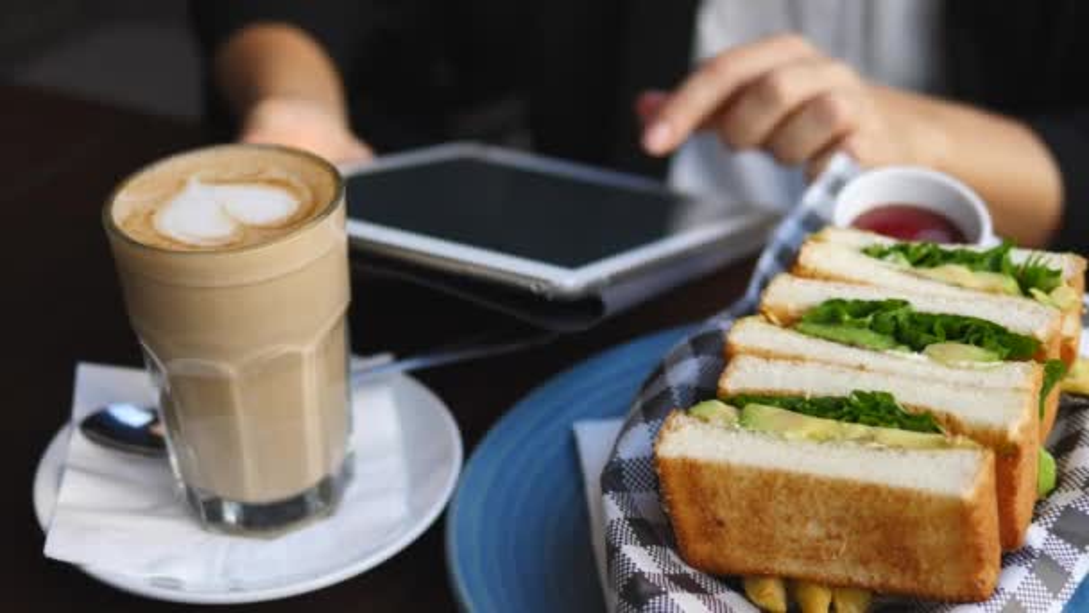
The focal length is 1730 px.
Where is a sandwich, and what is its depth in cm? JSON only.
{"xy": [831, 495], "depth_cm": 57.4}
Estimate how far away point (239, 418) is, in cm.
64.0
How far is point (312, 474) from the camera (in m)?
0.659
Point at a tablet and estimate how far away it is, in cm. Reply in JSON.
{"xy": [536, 219], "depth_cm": 77.2}
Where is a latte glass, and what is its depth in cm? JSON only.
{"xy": [244, 328], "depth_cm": 61.4}
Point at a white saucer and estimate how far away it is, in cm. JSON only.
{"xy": [310, 572], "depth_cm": 61.7}
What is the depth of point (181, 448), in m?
0.651
